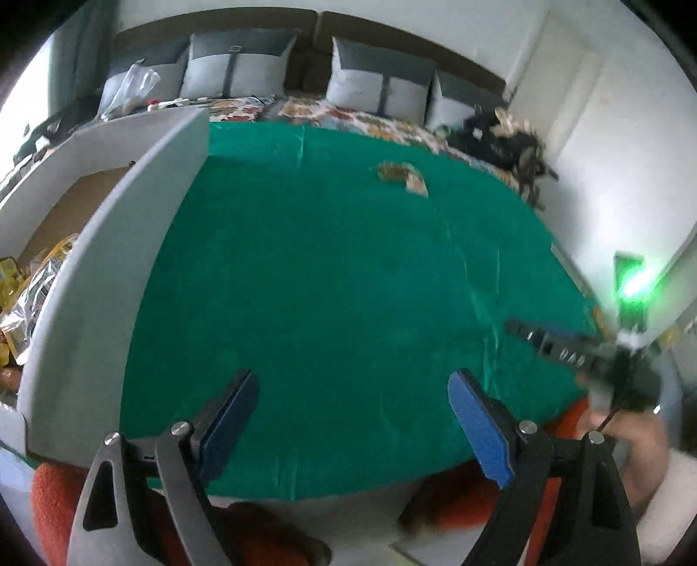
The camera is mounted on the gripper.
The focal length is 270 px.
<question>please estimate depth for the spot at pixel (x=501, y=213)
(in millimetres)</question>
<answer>535mm</answer>
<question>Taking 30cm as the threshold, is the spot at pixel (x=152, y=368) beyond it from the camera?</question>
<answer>no</answer>
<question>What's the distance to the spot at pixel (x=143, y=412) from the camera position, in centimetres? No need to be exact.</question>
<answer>15cm</answer>
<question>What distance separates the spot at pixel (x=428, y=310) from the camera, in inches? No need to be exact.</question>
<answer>11in</answer>
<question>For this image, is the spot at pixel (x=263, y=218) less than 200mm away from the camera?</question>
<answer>no</answer>
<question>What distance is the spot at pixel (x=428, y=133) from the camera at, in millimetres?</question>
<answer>1134mm</answer>
